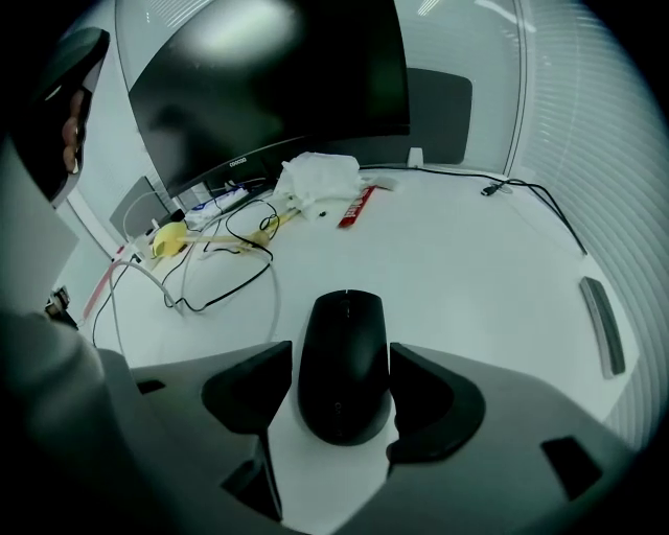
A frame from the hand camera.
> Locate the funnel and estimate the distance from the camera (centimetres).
Can't see any funnel
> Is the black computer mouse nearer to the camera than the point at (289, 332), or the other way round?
black computer mouse
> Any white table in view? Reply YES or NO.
YES
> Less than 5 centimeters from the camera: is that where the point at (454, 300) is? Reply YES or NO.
NO
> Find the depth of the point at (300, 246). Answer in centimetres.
21.5
